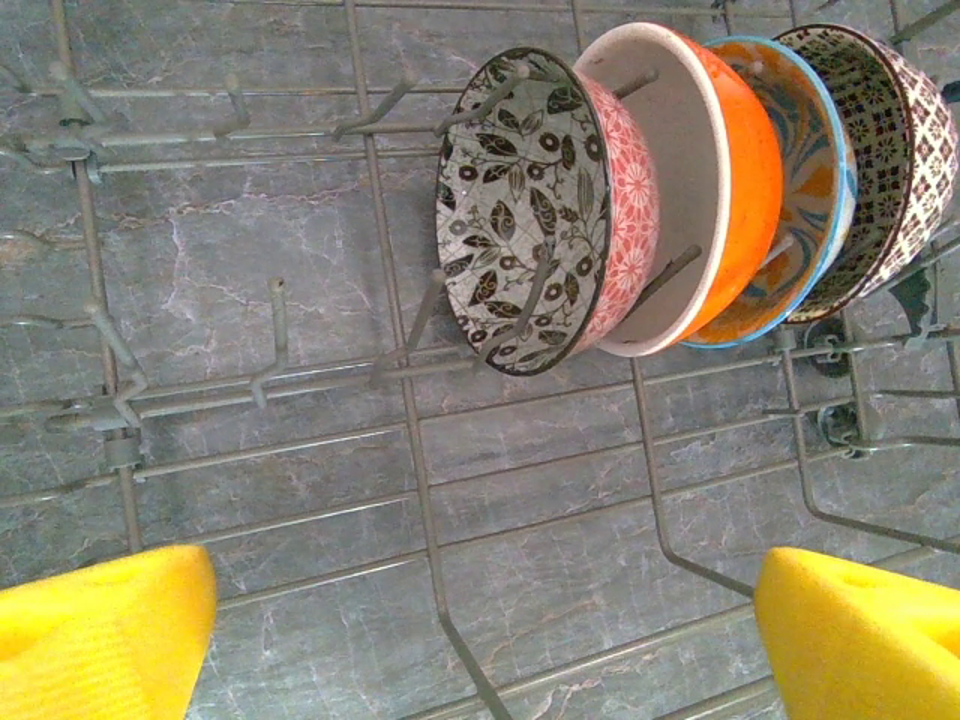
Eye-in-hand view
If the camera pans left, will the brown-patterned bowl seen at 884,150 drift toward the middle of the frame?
no
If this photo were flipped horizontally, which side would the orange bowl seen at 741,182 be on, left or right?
left
